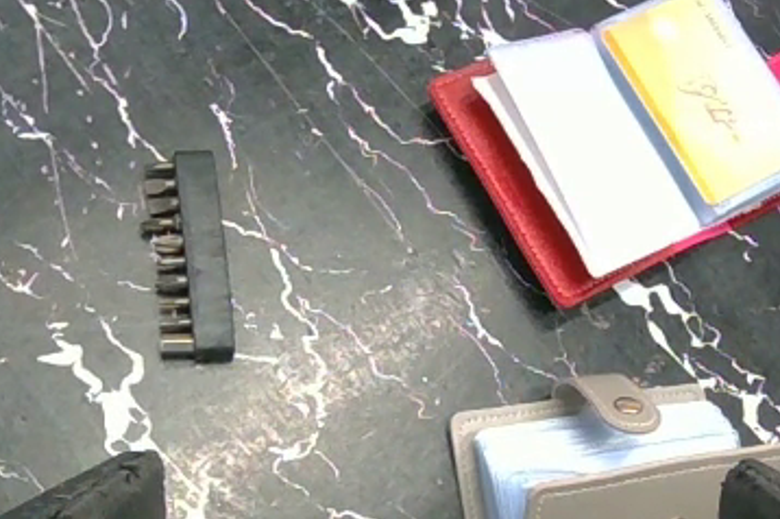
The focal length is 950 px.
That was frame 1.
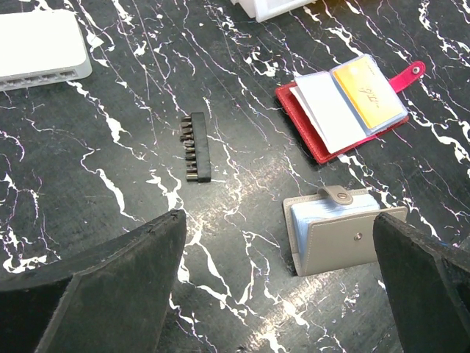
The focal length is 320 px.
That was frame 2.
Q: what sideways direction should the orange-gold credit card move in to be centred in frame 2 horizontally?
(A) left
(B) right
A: (A) left
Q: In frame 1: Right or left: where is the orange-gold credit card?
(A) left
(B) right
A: (B) right
